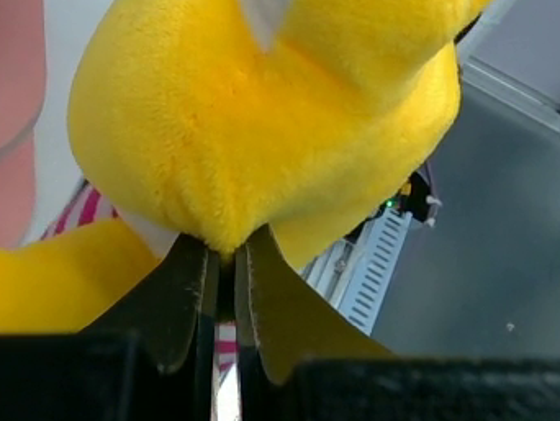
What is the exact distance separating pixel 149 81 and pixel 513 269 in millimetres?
724

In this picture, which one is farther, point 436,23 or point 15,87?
point 15,87

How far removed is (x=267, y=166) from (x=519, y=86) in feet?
3.02

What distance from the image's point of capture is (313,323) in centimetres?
8.5

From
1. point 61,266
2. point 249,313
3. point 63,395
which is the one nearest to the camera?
point 63,395

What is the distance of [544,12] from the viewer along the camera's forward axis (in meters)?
0.87

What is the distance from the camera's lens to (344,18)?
0.11 meters

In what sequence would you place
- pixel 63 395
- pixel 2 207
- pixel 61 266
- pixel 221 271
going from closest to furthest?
pixel 63 395 → pixel 221 271 → pixel 61 266 → pixel 2 207

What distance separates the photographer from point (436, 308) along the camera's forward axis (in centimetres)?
71.0

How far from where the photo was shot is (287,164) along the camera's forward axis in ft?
0.41

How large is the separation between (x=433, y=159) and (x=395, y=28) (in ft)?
2.41

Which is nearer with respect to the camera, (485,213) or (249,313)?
(249,313)

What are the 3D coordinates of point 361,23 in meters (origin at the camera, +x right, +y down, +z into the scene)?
(0.014, -0.033, 0.111)

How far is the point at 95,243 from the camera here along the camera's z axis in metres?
0.15

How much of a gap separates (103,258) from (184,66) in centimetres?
5.1

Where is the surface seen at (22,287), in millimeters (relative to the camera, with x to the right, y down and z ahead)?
(-55, 16, 135)

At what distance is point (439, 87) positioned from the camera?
13.8cm

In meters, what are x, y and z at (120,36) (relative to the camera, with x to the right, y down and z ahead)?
(-0.032, -0.035, 0.123)

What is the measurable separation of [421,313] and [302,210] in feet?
1.95

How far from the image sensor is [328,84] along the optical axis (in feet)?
0.40

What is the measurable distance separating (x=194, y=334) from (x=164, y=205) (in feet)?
0.16

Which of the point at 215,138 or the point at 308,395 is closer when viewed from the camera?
the point at 308,395

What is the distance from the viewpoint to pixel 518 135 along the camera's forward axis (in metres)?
0.91
